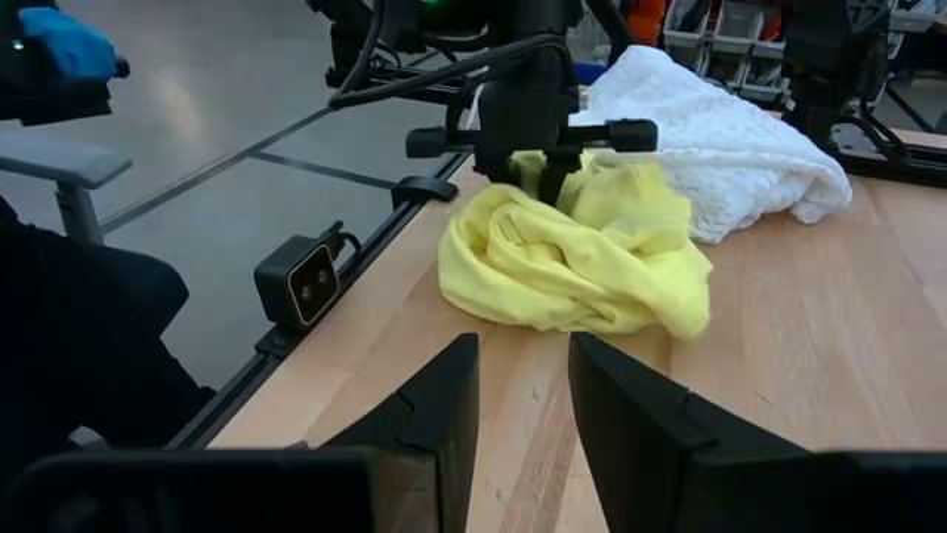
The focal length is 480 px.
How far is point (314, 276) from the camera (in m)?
0.31
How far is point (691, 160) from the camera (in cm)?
41.8
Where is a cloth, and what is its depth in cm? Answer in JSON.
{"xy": [577, 282], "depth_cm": 31.2}
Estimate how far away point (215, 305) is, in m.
1.50
